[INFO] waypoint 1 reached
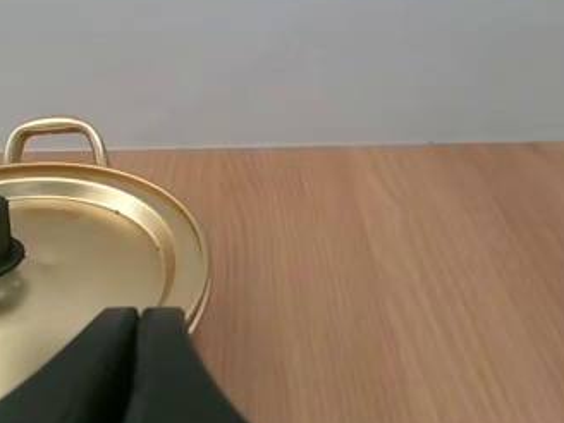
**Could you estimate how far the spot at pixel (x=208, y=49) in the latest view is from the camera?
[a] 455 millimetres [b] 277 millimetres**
a

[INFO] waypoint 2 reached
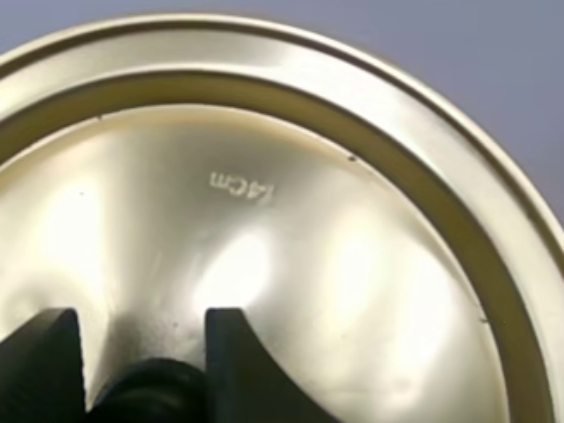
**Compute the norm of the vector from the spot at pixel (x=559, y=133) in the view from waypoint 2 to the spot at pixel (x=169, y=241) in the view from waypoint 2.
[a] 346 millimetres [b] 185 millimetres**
a

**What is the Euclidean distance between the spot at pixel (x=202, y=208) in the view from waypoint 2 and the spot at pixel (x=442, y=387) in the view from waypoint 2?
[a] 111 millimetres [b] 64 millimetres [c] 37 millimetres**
b

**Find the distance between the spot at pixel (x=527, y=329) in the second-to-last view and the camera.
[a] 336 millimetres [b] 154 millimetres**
a

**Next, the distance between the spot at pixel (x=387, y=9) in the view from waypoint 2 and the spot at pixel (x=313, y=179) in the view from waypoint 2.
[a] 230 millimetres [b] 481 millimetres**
a

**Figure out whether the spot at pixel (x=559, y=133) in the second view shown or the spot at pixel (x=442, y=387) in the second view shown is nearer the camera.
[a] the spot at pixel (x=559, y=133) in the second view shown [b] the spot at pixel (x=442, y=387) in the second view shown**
b

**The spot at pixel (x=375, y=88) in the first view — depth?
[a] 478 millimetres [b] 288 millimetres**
a

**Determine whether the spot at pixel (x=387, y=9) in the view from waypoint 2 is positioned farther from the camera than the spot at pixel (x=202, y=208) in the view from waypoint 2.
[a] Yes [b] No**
a

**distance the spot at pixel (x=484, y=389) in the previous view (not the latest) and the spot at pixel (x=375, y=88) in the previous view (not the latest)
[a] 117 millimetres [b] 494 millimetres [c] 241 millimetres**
c

